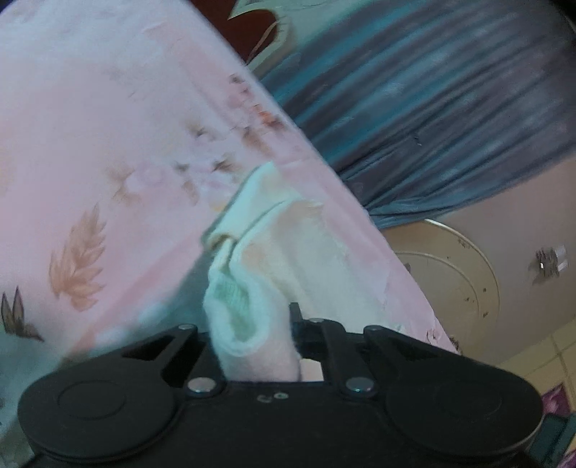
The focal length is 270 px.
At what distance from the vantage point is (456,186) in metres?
1.344

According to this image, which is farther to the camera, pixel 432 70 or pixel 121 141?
pixel 432 70

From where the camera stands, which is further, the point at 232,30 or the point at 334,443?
the point at 232,30

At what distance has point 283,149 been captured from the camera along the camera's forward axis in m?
0.348

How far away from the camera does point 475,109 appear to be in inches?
43.41

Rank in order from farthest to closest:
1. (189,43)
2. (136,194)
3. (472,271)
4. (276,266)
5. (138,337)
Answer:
(472,271) → (189,43) → (276,266) → (136,194) → (138,337)

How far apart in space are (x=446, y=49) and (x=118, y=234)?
171.0cm

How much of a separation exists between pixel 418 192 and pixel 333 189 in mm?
1291

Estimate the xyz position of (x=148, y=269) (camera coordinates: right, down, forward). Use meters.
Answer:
(-0.068, 0.013, 0.125)

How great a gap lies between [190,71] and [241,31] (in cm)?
144.7

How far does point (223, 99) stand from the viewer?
29.3cm

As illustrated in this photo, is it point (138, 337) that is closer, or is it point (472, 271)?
point (138, 337)

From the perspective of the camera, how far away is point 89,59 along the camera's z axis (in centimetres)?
14.2

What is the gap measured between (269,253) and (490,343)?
268.2 centimetres

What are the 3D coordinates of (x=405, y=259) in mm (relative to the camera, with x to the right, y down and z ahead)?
(838, 104, 1664)

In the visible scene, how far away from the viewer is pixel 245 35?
4.081 feet

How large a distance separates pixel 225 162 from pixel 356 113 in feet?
4.466

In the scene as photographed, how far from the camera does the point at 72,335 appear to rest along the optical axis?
78 mm

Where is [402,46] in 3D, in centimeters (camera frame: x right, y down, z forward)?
(66.4, -108.5, 105.6)

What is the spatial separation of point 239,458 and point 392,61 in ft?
5.338

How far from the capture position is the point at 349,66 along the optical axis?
119.8cm

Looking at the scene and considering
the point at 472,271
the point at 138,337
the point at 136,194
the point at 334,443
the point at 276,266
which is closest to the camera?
the point at 334,443

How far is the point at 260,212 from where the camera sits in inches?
8.18
